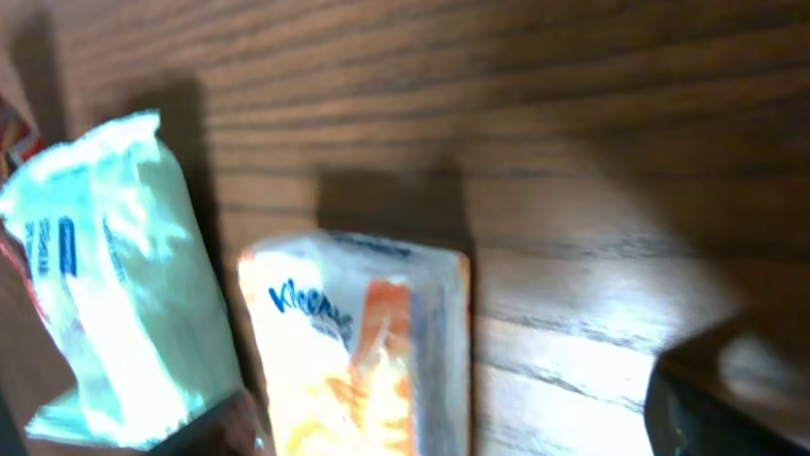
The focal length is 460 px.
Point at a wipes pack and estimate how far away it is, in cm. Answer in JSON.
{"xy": [356, 297], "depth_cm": 9.5}
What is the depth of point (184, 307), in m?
0.152
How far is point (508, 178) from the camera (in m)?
0.099
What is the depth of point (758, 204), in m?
0.077
